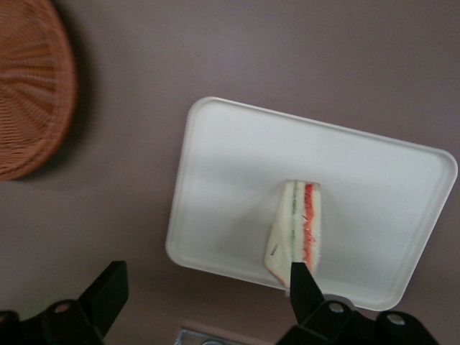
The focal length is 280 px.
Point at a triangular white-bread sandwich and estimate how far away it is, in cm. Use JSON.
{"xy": [295, 237], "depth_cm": 36.7}
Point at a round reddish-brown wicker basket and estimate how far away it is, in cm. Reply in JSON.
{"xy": [37, 67], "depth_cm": 37.6}
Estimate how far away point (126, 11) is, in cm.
36.3
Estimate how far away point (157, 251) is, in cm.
45.1
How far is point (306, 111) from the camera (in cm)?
37.9
